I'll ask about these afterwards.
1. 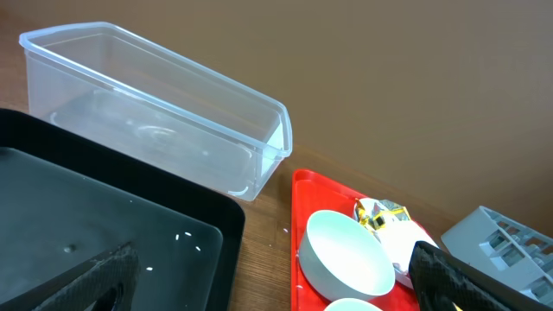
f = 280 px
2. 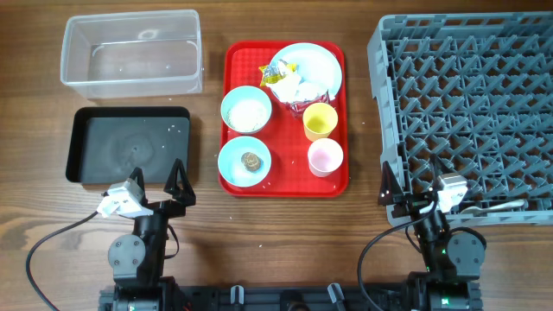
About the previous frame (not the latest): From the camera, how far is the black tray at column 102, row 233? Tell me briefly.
Close to 253 mm.
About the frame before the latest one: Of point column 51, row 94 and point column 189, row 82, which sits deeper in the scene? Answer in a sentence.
Point column 189, row 82 is the farther one.
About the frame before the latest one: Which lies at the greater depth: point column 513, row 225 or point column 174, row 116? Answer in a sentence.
Point column 513, row 225 sits farther back.
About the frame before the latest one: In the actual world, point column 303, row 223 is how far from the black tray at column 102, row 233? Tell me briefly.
Estimated: 249 mm.
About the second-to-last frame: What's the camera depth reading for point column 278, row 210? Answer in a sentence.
The depth is 406 mm.
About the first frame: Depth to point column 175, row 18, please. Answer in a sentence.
I'd estimate 524 mm.
